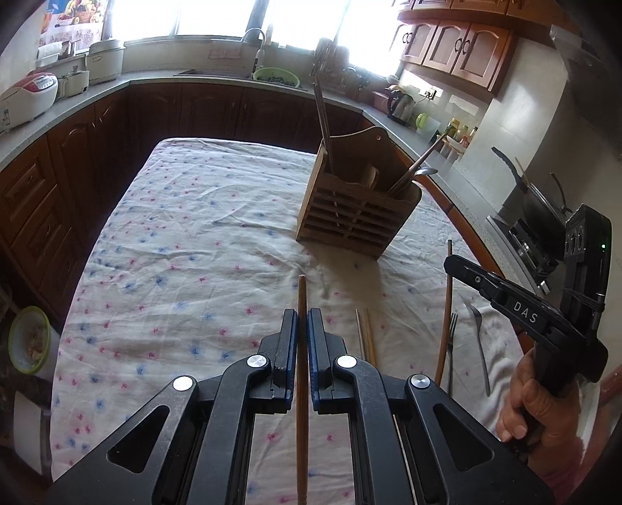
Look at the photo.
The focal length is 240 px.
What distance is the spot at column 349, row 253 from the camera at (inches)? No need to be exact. The depth is 15 inches.
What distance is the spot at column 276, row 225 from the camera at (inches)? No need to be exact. The depth is 14 inches.
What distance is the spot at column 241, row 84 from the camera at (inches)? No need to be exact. The depth is 41 inches.
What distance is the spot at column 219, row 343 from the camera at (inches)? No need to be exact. The depth is 9 inches.
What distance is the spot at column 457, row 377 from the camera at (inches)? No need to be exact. The depth is 10 inches.
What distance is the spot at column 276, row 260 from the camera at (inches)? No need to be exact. The depth is 13 inches.
